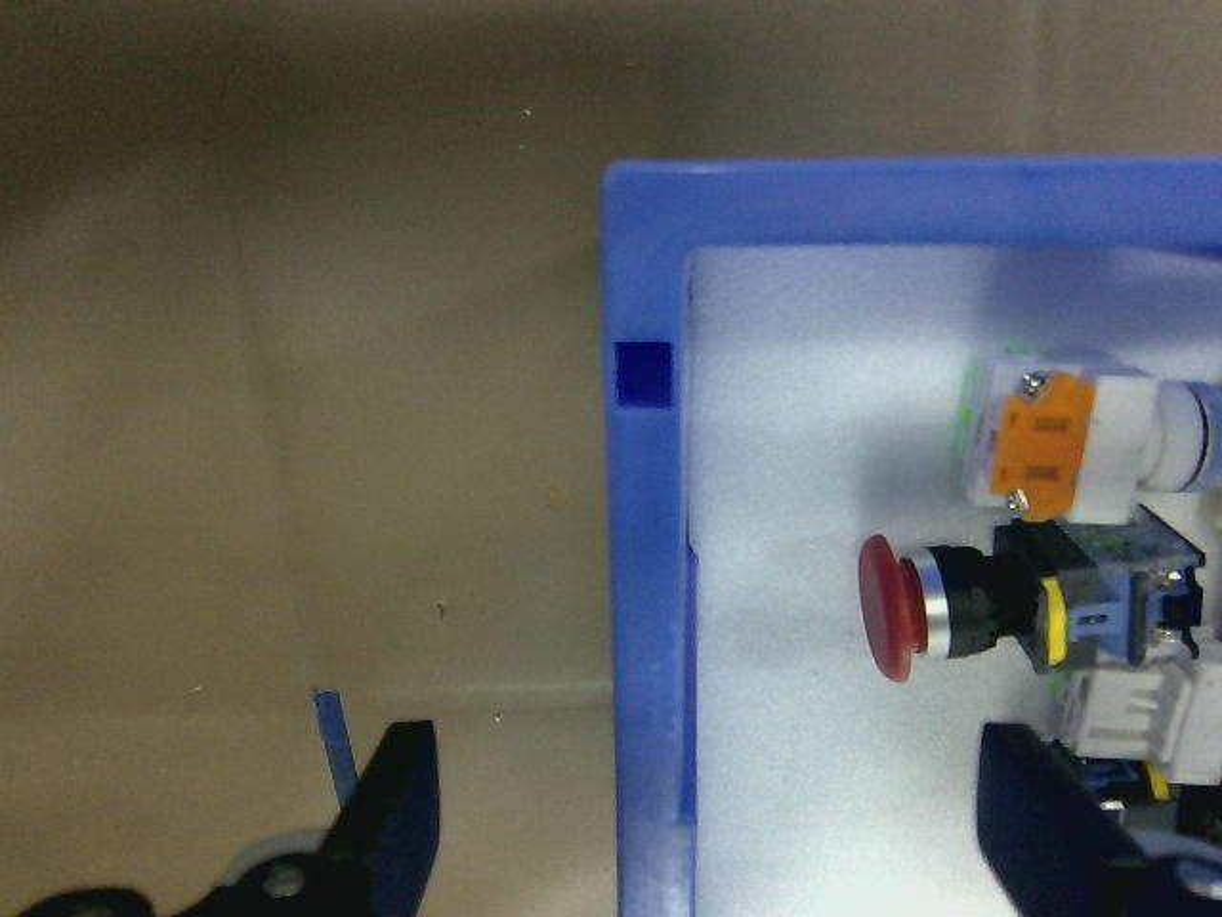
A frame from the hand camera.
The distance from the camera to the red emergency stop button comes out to nine inches.
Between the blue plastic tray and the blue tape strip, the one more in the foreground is the blue plastic tray.
